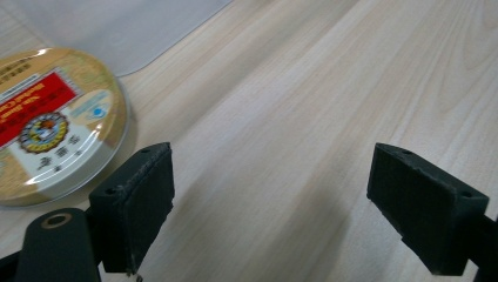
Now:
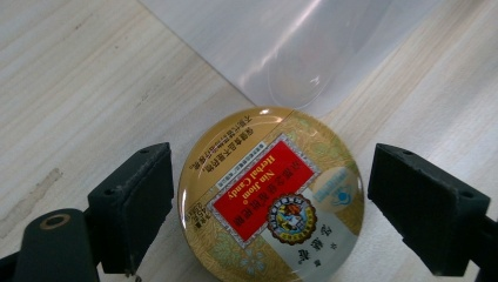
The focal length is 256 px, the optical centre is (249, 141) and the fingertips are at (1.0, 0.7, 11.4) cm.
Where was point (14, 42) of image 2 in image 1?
out of view
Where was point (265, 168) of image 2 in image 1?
[32, 93]
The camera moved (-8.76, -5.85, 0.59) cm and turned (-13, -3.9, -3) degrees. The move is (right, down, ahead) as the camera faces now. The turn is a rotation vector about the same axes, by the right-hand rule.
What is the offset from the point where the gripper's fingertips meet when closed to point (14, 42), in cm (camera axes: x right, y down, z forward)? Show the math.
Match in image 1: out of view, so can't triangulate
Depth ≈ 13.7 cm
Right of the camera = (x - centre x) · depth / focal length = (14 - 249) · 13.7 / 256 = -12.6 cm
Down from the camera = (y - centre y) · depth / focal length = (42 - 141) · 13.7 / 256 = -5.3 cm
From the fingertips = (right, down, depth) - fingertips = (-12.6, -5.3, 13.7) - (1.0, 0.7, 11.4) = (-13.6, -6.0, 2.3) cm
Between the fingers? no
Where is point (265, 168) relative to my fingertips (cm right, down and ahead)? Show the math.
Match in image 1: (32, 93)
Lens distortion: small
With the camera's turn undone = (32, 93) rotated by (13, 3.9, 3) degrees = (50, 22)
Parallax in x = 50 - 265 = -215 px
Pixels from centre = 50 - 249 = -199 px
Depth = (focal length · move right - pixels from centre · move ahead) / parallax = (256 · (-8.76) - (-199) · 0.59) / (-215) = (-2242.56 - (-117.41)) / (-215) = -2125.15 / (-215) = 9.9 cm
Right of the camera = (x - centre x) · depth / focal length = (265 - 249) · 9.9 / 256 = 0.6 cm
Down from the camera = (y - centre y) · depth / focal length = (168 - 141) · 9.9 / 256 = 1.0 cm
From the fingertips = (right, down, depth) - fingertips = (0.6, 1.0, 9.9) - (1.0, 0.7, 11.4) = (-0.4, 0.3, -1.5) cm
Between the fingers? yes
